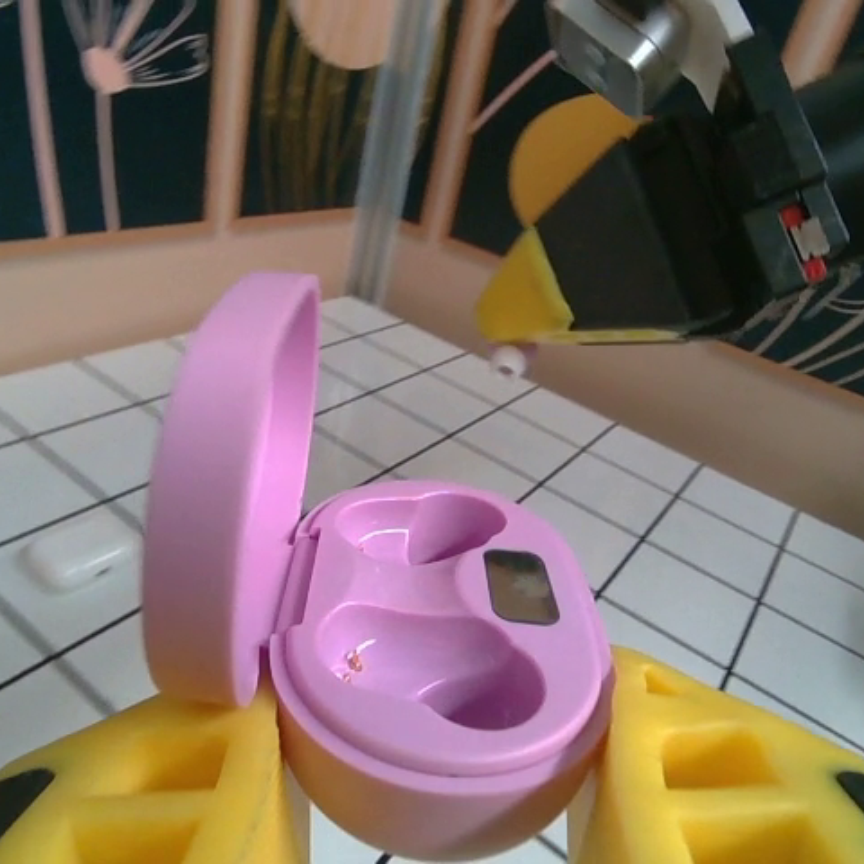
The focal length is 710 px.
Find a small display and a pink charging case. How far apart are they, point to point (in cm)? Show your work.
Small display: at (517, 575), depth ~ 9.3 cm
Pink charging case: at (420, 620), depth ~ 8.4 cm
Offset across the image ~ 1.3 cm
Depth offset = 9.3 - 8.4 = 0.9 cm
Total distance = sqrt(offset across the image**2 + depth offset**2) = sqrt(1.3**2 + 0.9**2) = 1.6 cm
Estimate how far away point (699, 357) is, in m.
0.785
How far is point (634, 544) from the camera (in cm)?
59.5
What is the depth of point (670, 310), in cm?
20.5
